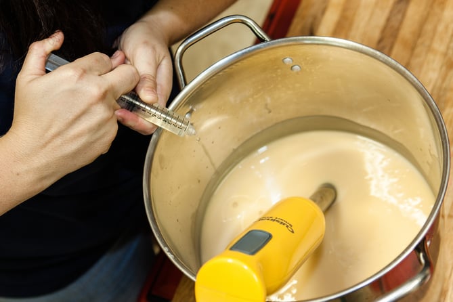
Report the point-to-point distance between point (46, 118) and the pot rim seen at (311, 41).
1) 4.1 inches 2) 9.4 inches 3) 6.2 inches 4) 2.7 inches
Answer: 2
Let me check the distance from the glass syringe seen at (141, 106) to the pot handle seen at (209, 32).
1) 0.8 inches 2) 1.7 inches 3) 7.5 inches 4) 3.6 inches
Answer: 4
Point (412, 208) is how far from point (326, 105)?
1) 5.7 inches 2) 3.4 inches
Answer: 1
